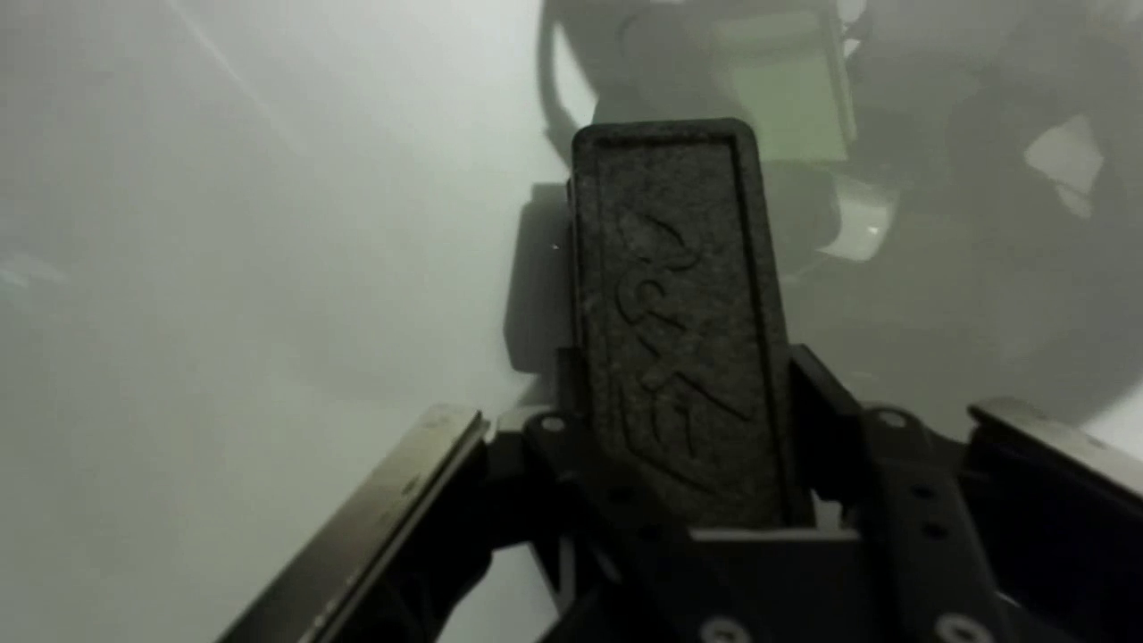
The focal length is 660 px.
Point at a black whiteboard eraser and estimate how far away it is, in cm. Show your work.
Position in the image: (673, 312)
Opposite edges: (576, 343), (782, 313)
Size in pixels = √((782 - 576)² + (343 - 313)²) = 208 px
Real size ≈ 4.9 cm
Distance = focal length · real size / size in pixels = 660 · 4.9 / 208 = 15.5 cm
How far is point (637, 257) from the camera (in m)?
0.16
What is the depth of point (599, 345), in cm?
15.1
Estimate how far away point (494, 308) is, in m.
0.21
